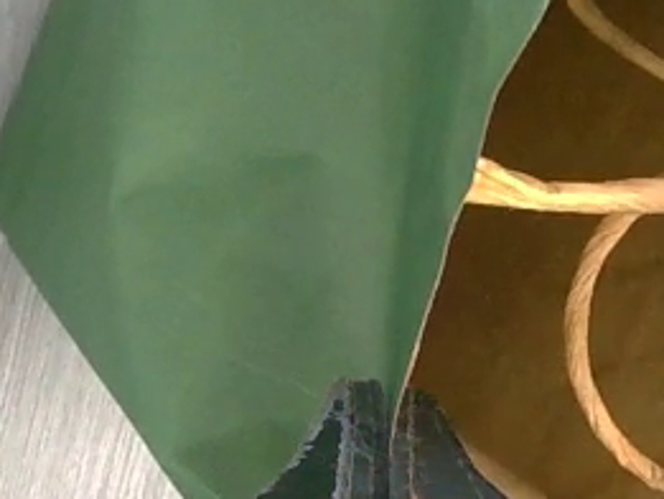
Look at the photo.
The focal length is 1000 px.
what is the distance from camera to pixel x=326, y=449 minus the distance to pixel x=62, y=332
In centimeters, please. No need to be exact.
-24 centimeters
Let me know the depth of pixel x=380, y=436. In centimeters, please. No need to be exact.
12 centimeters
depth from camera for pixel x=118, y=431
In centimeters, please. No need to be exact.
36 centimeters
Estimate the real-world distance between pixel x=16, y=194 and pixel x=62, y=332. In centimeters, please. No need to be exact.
6 centimeters
